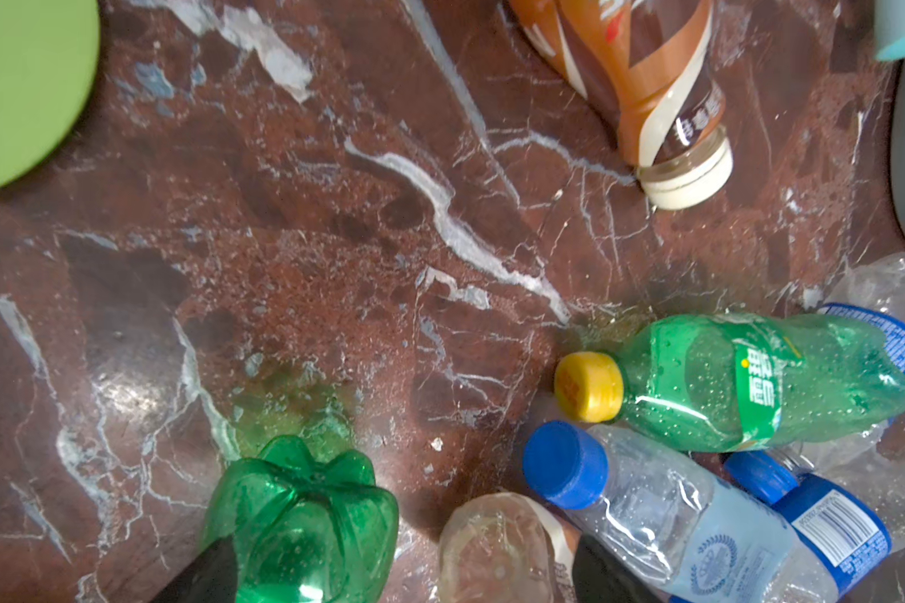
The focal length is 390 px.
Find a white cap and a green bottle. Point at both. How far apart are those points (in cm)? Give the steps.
White cap: pixel (678, 191), depth: about 16.7 cm
Green bottle: pixel (724, 382), depth: about 16.2 cm
Offset across the image: about 7.8 cm
Depth offset = 16.7 - 16.2 = 0.5 cm
Total distance = sqrt(offset across the image^2 + depth offset^2) = sqrt(7.8^2 + 0.5^2) = 7.8 cm
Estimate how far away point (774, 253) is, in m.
0.228
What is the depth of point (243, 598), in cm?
9.7
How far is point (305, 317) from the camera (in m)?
0.149
